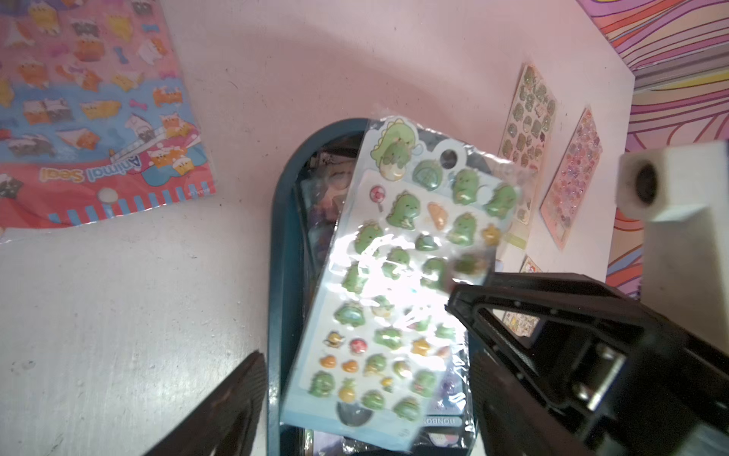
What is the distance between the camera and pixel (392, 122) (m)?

0.139 meters.

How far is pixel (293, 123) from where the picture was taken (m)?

0.171 meters.

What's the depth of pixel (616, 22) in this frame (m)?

0.423 meters.

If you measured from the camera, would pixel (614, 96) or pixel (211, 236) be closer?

Pixel (211, 236).

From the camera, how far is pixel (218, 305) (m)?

0.158 meters.

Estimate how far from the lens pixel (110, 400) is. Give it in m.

0.136 meters.

